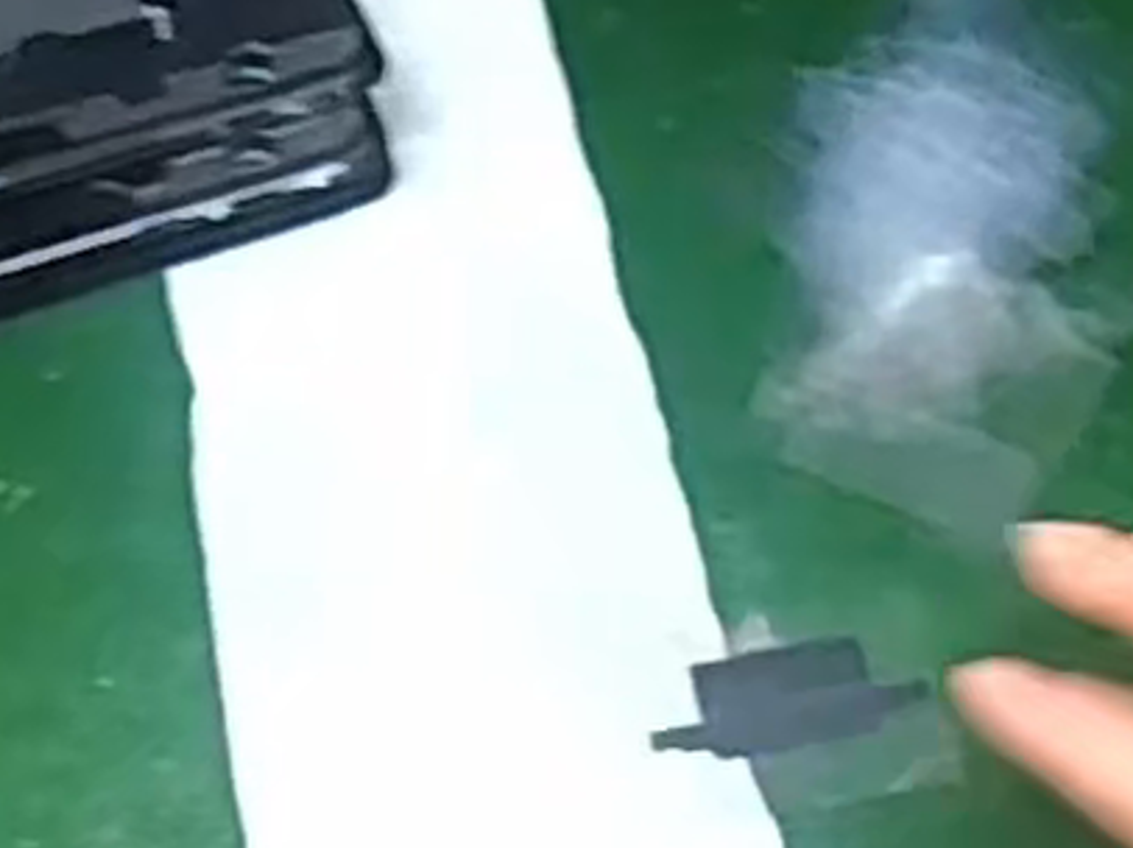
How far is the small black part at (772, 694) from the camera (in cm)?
36.9
